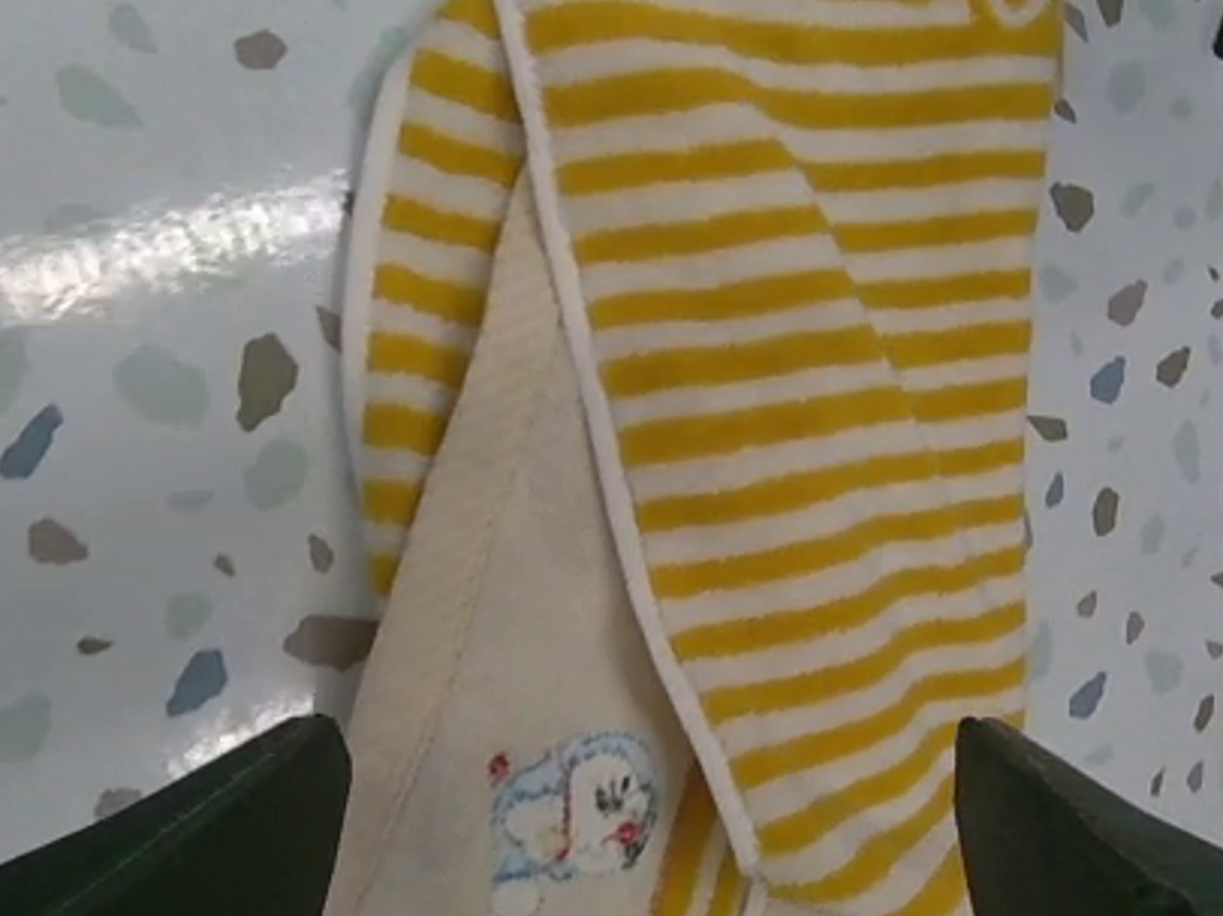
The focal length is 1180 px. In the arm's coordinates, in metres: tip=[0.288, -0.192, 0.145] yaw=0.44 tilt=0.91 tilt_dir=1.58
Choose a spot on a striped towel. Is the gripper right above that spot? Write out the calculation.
Striped towel: at (754, 40)
Spot straight below the gripper: (407, 640)
Offset right in the image ≈ 0.085 m
Offset up in the image ≈ 0.141 m
Image right, in the arm's axes = (cos(yaw), sin(yaw)) = (cos(0.44), sin(0.44)) = (0.905, 0.426)
Image up, in the arm's axes = (-sin(yaw), cos(yaw)) = (-0.426, 0.905)
Move = offset right * image right + offset up * image up = 0.085 * (0.905, 0.426) + 0.141 * (-0.426, 0.905) = (0.017, 0.164) m
Target = tip + move = (0.288, -0.192) + (0.017, 0.164) = (0.305, -0.028) m
Length of the move = sqrt(0.017^2 + 0.164^2) = 0.165 m
Lined up (within 0.02 m)? 0.165 >= 0.02, so no
